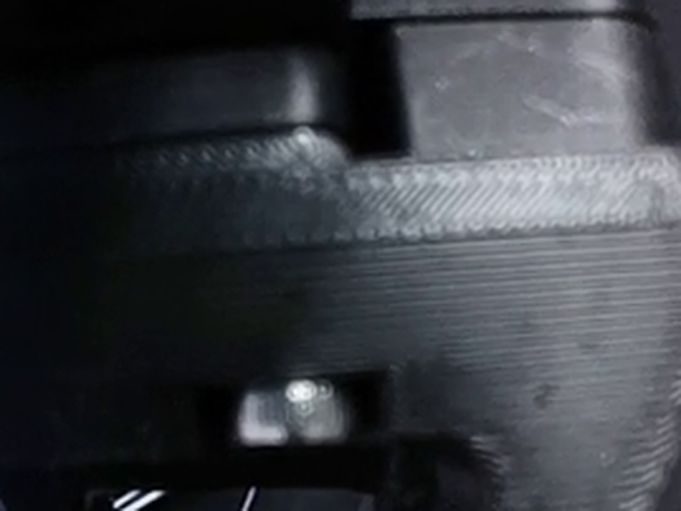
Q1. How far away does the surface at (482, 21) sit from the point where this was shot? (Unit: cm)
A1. 4.2

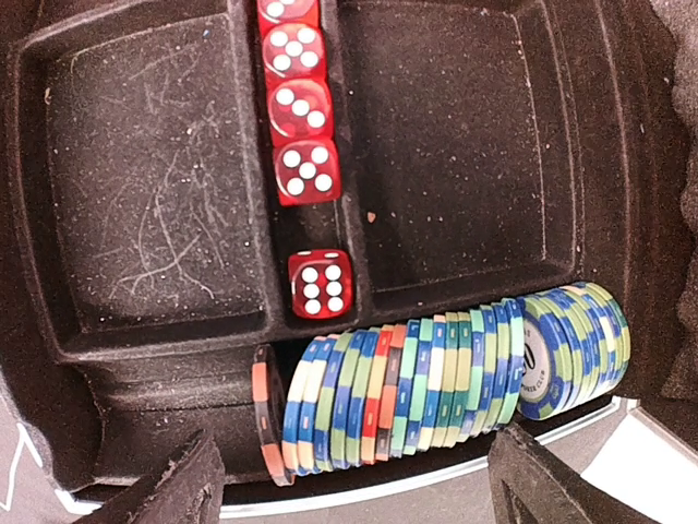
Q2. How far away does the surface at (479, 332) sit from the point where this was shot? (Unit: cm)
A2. 9.1

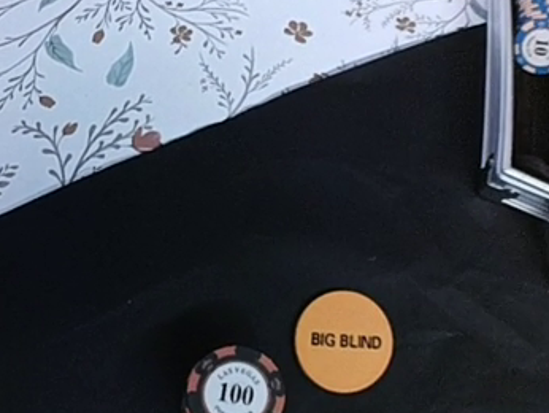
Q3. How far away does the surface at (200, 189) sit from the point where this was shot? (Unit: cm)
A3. 26.7

